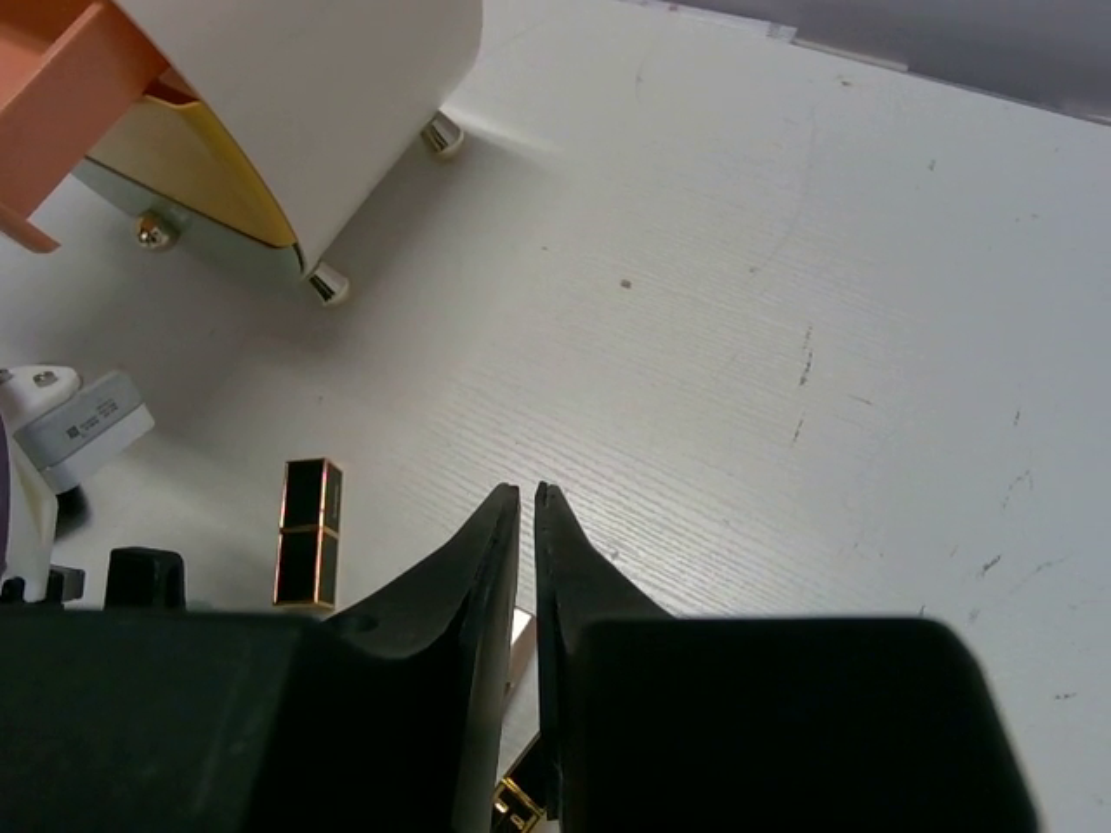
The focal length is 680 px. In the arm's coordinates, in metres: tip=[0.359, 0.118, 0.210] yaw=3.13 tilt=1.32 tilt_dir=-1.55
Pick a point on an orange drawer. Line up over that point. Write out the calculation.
Orange drawer: at (78, 61)
Going straight down, the gripper lands at: (584, 629)
Error right in the image: about -0.151 m
Error up in the image: about 0.150 m
Image right, in the arm's axes = (cos(yaw), sin(yaw)) = (cos(3.13), sin(3.13)) = (-1.000, 0.012)
Image up, in the arm's axes = (-sin(yaw), cos(yaw)) = (-0.012, -1.000)
Move = error right * image right + error up * image up = -0.151 * (-1.000, 0.012) + 0.150 * (-0.012, -1.000) = (0.149, -0.152) m
New position = tip + move = (0.359, 0.118) + (0.149, -0.152) = (0.508, -0.034) m
Length of the move = sqrt(0.149^2 + (-0.152)^2) = 0.213 m
Lined up to begin with (within 0.02 m)? 0.213 >= 0.02, so no
